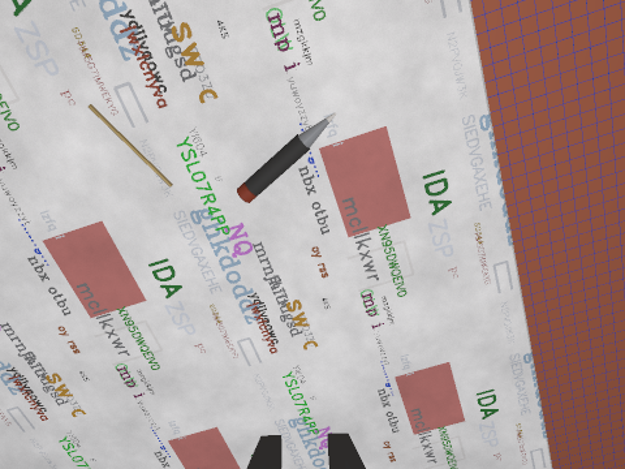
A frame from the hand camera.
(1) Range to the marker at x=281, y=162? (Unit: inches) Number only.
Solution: 15.5
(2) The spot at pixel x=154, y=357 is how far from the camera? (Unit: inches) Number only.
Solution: 19.1
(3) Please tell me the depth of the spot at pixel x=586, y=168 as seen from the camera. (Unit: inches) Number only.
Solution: 51.4
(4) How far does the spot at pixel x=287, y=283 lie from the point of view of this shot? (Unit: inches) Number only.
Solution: 18.0
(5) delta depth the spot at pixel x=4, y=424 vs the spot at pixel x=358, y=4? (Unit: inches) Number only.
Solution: 6.0
